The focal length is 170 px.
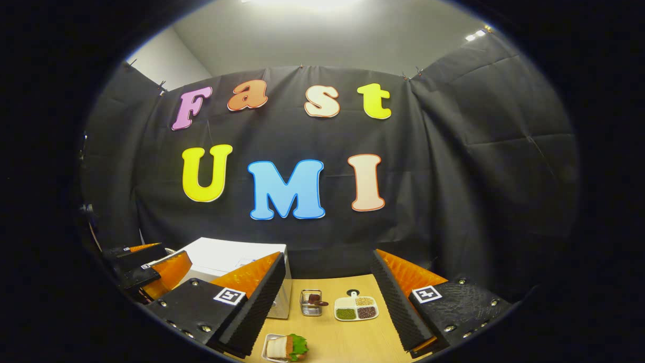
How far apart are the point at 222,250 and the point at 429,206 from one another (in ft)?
3.031

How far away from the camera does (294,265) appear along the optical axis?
2.360 feet

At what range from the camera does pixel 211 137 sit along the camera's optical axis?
2.245 ft

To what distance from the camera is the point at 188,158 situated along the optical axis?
660 millimetres

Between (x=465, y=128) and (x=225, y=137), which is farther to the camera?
(x=225, y=137)

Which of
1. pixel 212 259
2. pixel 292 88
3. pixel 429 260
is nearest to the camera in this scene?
pixel 212 259

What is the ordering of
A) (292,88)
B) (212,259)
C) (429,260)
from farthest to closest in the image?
(292,88)
(429,260)
(212,259)

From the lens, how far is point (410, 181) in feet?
2.483

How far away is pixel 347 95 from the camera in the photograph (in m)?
0.797

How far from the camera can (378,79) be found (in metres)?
0.809

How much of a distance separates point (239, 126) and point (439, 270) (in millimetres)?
1242

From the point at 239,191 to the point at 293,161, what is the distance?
11.97 inches

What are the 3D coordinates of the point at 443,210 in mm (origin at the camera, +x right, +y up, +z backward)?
(533, -146, -591)

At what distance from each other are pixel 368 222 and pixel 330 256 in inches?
10.36

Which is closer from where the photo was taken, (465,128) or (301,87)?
(465,128)

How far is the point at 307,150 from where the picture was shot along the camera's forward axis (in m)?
0.770

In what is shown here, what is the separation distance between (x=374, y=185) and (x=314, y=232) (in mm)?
379

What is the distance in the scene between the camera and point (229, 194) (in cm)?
70.9

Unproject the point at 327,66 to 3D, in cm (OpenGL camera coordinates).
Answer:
(2.5, 80.2, -80.3)

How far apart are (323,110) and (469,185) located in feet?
2.577

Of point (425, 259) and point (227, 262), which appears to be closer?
point (227, 262)

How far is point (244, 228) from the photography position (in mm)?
714

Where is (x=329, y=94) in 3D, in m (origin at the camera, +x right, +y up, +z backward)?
(0.036, 0.529, -0.788)
